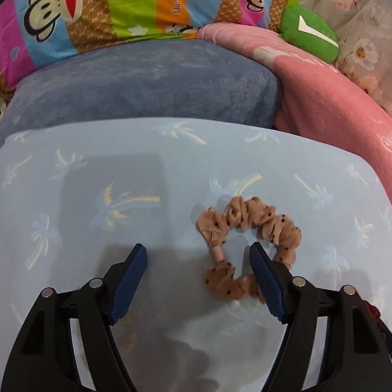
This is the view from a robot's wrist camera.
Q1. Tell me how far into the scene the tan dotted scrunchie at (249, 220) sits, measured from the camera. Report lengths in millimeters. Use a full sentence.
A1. The distance from the camera to the tan dotted scrunchie at (249, 220) is 122 millimeters.

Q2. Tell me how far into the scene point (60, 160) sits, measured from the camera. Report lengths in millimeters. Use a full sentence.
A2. The distance from the camera to point (60, 160) is 151 millimeters.

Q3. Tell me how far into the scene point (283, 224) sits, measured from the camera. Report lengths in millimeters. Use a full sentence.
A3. The distance from the camera to point (283, 224) is 117 millimeters.

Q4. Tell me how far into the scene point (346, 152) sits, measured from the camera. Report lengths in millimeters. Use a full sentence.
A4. The distance from the camera to point (346, 152) is 223 millimeters.

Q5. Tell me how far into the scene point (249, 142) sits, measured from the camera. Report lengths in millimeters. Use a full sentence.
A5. The distance from the camera to point (249, 142) is 186 millimeters.

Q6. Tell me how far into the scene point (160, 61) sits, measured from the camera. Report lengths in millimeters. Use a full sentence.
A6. The distance from the camera to point (160, 61) is 342 millimeters.

